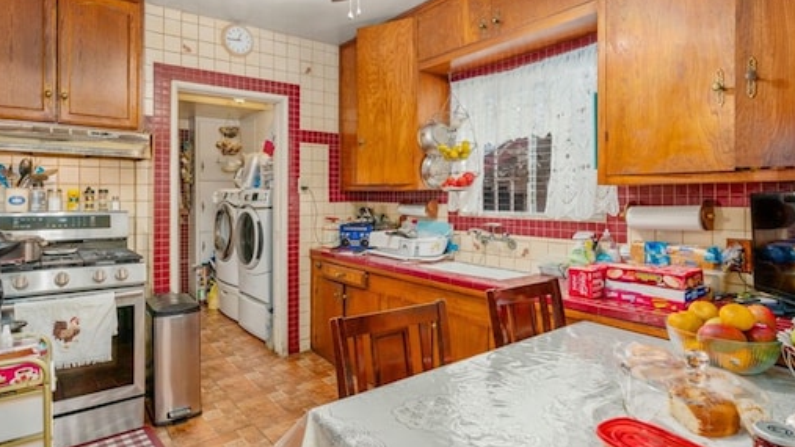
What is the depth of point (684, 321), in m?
1.302
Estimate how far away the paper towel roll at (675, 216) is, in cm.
200.4
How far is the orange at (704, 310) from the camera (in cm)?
131.2
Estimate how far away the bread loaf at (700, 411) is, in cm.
91.0
